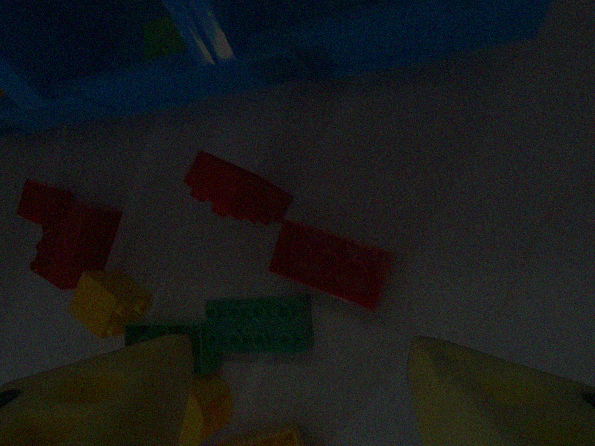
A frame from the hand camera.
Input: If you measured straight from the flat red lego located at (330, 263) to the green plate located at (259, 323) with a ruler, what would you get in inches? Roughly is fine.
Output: 2 inches
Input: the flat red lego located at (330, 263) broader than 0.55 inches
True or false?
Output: True
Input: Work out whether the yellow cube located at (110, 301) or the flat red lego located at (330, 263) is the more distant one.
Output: The yellow cube
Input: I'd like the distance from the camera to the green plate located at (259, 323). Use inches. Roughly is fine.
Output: 8 inches
